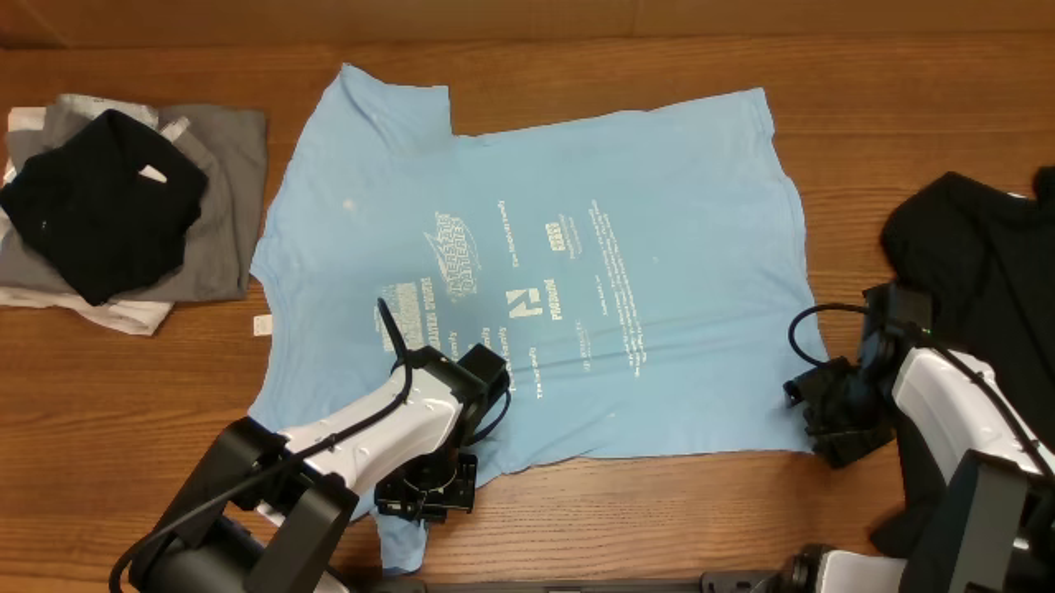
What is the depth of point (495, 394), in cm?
75.6
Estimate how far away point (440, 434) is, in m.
0.612
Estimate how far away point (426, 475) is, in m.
0.733
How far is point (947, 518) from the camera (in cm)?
46.1
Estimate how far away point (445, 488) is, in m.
0.758
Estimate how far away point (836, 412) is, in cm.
77.0
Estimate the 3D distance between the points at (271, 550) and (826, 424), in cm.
58.7
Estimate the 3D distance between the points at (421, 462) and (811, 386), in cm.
42.2
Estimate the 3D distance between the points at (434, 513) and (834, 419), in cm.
42.5
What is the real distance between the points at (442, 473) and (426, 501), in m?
0.051
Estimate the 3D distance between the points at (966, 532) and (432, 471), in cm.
44.9
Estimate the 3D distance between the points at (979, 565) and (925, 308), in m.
0.339
